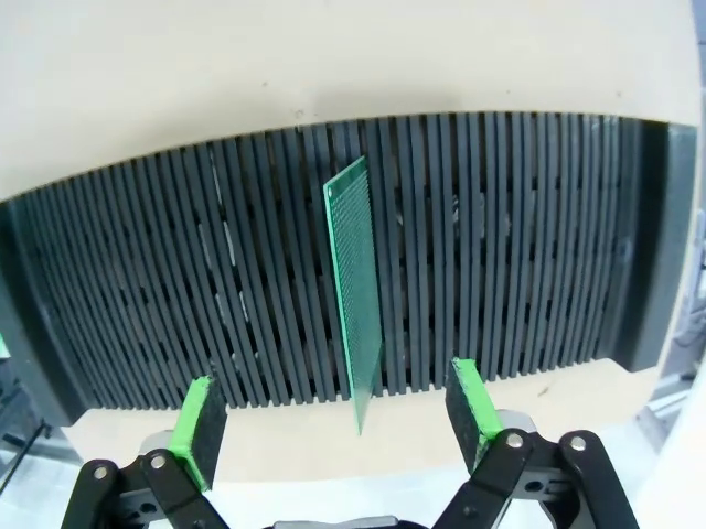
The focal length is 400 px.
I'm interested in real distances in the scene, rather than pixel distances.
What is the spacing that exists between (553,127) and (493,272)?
0.091 metres

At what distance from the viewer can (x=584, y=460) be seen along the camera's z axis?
8.0cm

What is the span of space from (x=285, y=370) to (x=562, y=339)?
7.38 inches

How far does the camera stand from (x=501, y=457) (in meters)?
0.085

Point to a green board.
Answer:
(353, 276)

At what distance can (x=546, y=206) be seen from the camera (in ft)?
0.678

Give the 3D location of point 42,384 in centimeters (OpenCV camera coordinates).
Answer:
(-23.0, 8.1, 21.9)

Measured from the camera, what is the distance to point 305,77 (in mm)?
197

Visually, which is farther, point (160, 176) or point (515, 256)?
point (515, 256)

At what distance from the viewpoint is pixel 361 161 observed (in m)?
0.189

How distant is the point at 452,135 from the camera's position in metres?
0.195

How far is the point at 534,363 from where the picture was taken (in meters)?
0.250

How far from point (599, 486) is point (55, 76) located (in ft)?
1.071

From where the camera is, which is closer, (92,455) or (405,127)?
(405,127)

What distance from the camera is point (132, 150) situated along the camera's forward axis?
20.6 centimetres

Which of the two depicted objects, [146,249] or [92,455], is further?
[92,455]

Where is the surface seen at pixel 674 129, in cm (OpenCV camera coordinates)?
(18.5, -8.4, 16.7)

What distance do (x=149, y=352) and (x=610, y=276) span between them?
308mm
